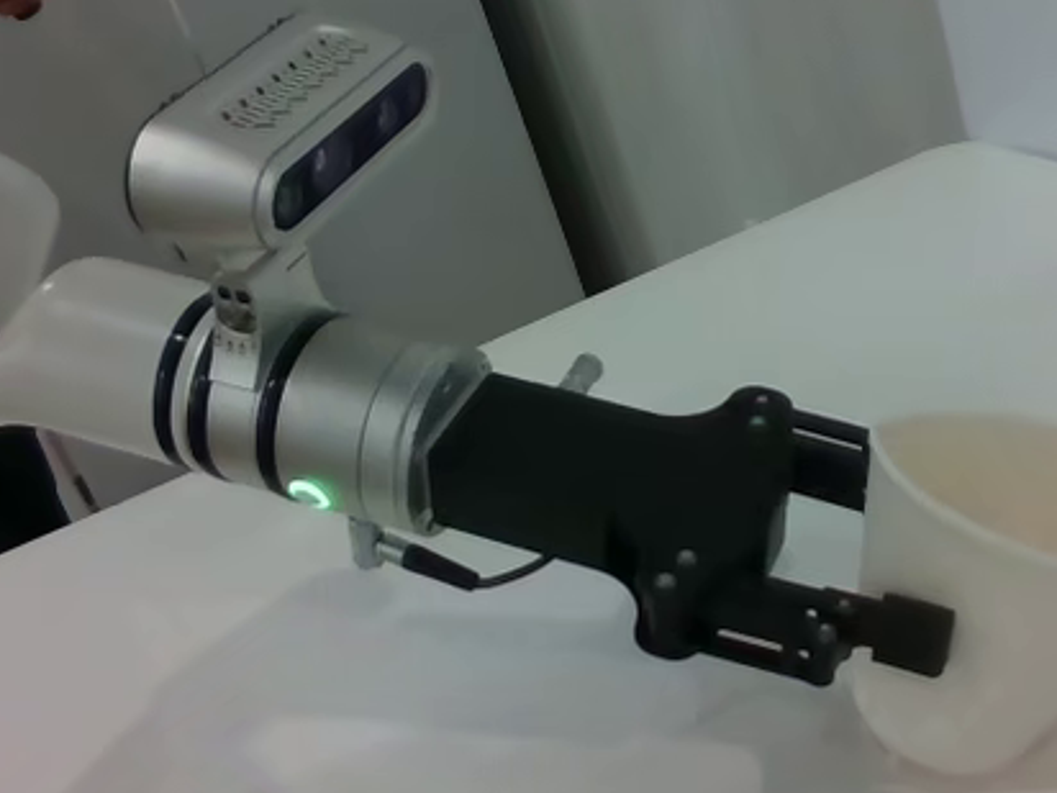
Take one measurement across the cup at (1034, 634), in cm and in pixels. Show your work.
Physical size ~ 9.0 cm
Opposite edges: (1026, 751), (1050, 423)
Size in the image = sqrt((1050 - 1026)**2 + (751 - 423)**2) = 329 px
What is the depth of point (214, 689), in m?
0.59
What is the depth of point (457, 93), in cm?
222.3
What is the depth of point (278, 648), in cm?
59.9
